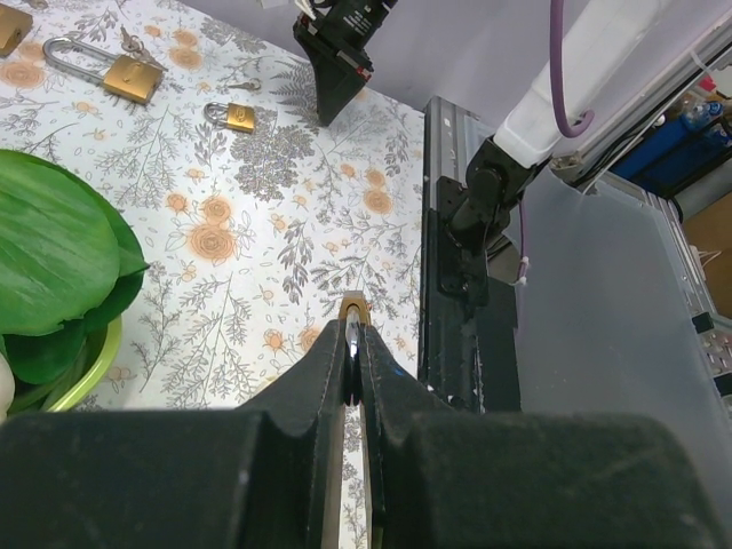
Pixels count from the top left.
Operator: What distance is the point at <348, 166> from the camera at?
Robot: 581 mm
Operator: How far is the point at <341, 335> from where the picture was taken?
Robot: 130 mm
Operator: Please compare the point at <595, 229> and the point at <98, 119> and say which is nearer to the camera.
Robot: The point at <98, 119>
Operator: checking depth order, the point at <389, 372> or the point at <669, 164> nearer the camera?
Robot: The point at <389, 372>
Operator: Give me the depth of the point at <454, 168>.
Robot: 677 mm
